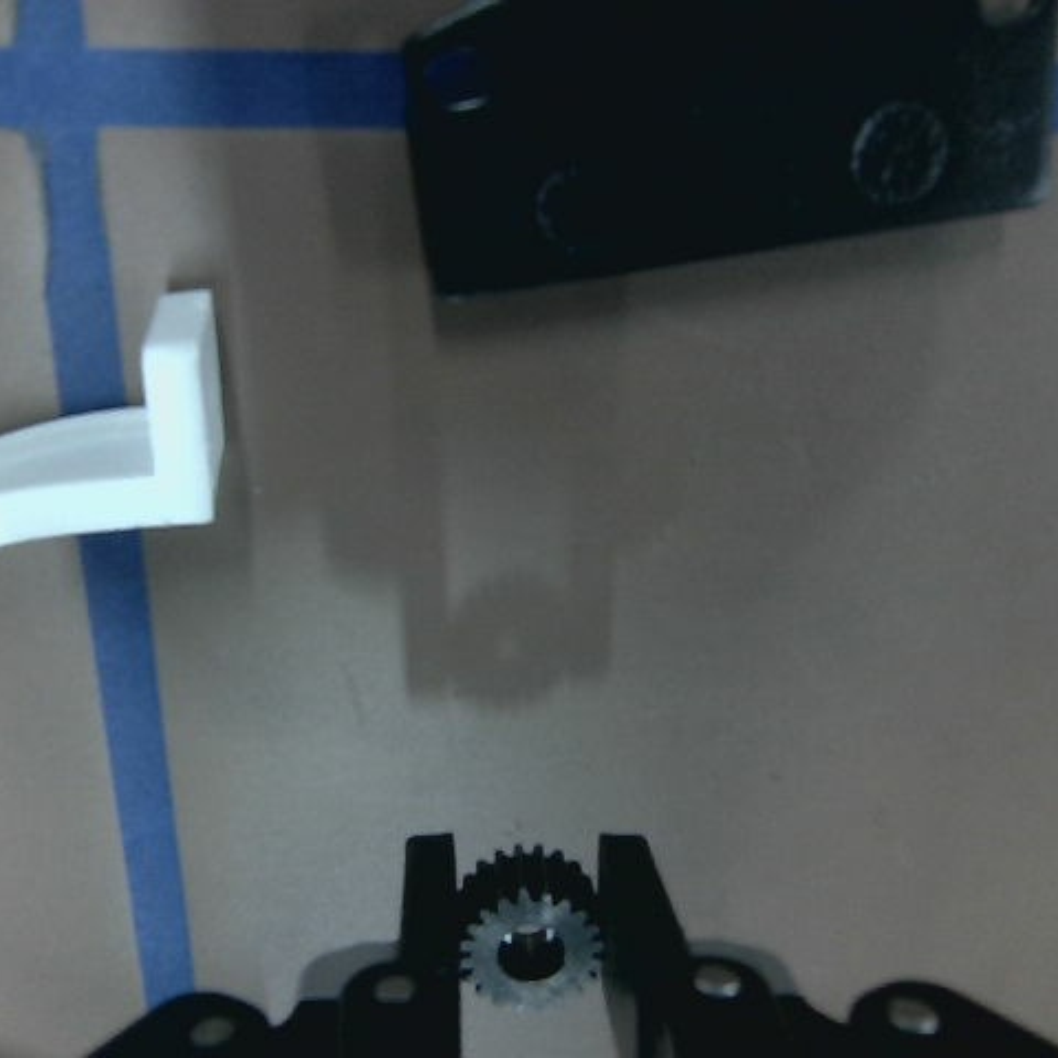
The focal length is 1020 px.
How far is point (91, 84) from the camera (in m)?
0.14
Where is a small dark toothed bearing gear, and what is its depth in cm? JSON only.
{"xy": [532, 942], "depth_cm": 15.2}
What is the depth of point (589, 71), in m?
0.14
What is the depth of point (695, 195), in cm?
14.2
